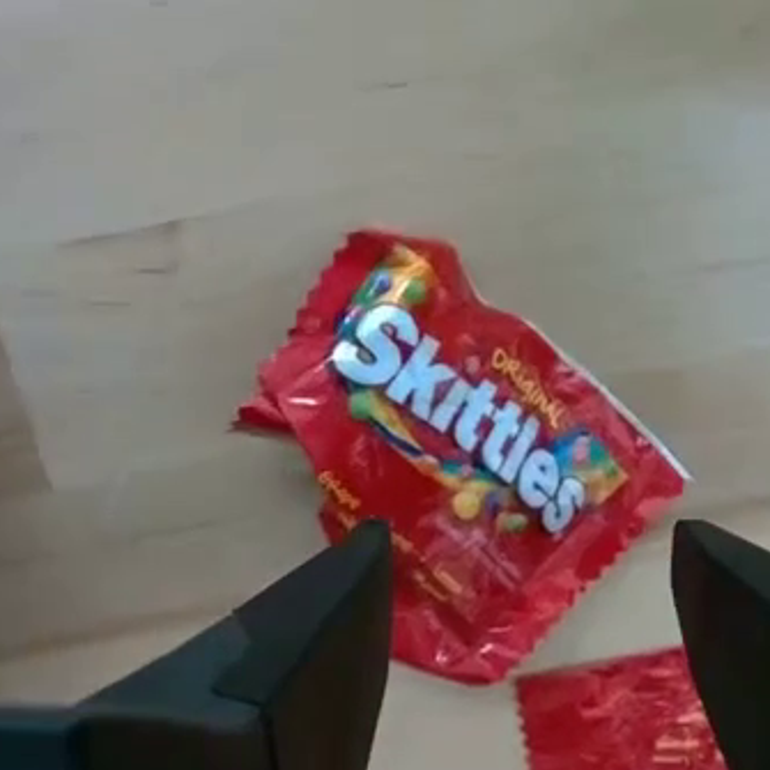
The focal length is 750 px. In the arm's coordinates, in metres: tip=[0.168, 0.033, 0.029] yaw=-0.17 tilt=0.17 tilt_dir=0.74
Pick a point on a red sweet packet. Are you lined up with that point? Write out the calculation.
Red sweet packet: pixel (470, 440)
Going straight down, the gripper lands at: (510, 497)
Offset right in the picture ~ -0.007 m
Offset up in the picture ~ 0.011 m
Picture right, in the arm's axes = (cos(yaw), sin(yaw)) = (cos(-0.17), sin(-0.17)) = (0.986, -0.169)
Picture up, in the arm's axes = (-sin(yaw), cos(yaw)) = (0.169, 0.986)
Move = offset right * picture right + offset up * picture up = -0.007 * (0.986, -0.169) + 0.011 * (0.169, 0.986) = (-0.005, 0.012) m
New position = tip + move = (0.168, 0.033) + (-0.005, 0.012) = (0.163, 0.045) m
Length of the move = sqrt((-0.005)**2 + 0.012**2) = 0.013 m
Lined up (within 0.02 m)? 0.013 < 0.02, so yes
